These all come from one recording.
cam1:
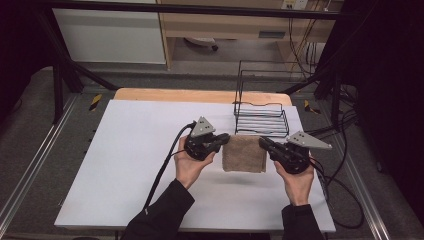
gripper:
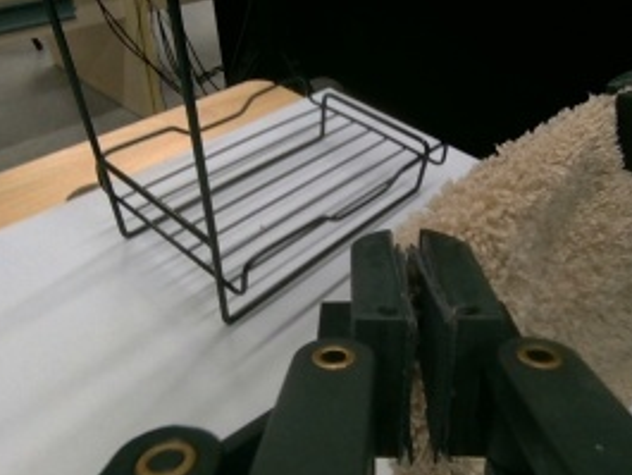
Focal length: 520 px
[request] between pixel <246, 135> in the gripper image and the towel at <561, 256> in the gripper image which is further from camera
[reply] Pixel <246, 135> in the gripper image.
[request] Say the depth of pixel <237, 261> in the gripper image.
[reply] Approx. 34.8 cm.
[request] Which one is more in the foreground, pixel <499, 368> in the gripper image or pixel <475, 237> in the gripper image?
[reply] Pixel <499, 368> in the gripper image.
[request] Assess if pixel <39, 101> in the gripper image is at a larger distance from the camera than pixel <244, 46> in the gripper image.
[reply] Yes.
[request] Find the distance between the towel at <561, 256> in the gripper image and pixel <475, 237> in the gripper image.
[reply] Approx. 5.2 cm.
